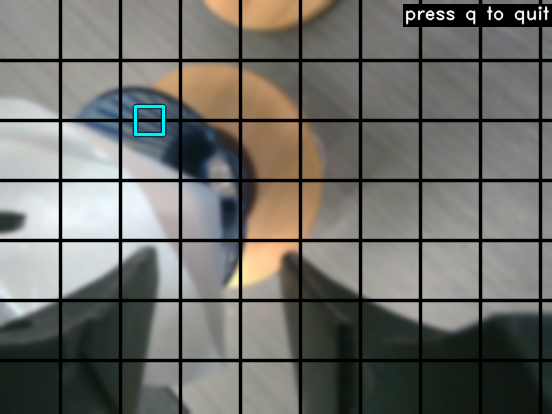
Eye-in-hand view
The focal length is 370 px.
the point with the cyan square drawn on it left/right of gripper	left
